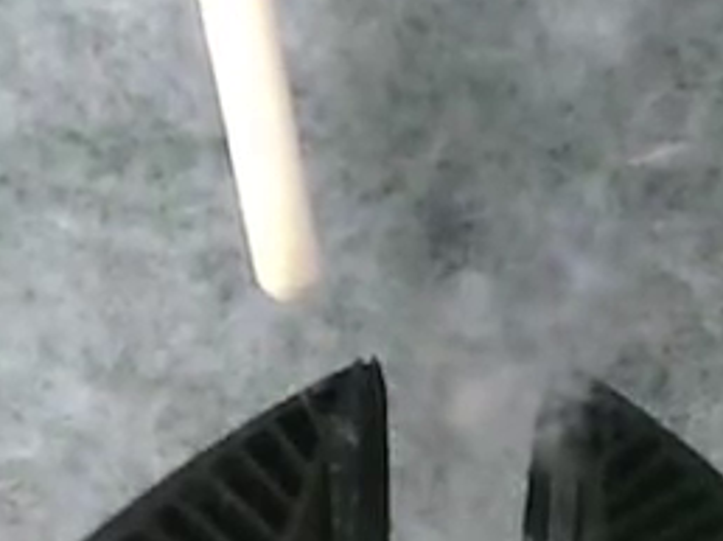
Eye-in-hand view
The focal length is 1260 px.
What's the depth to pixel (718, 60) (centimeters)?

11 centimeters or so.

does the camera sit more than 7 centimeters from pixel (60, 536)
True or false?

True

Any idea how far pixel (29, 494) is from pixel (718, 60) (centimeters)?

They're about 9 centimeters apart.

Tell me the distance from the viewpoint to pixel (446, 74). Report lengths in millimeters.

Around 115 millimeters.

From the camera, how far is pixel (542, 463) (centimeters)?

Close to 13 centimeters.

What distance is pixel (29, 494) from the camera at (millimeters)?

It's 142 millimeters away.

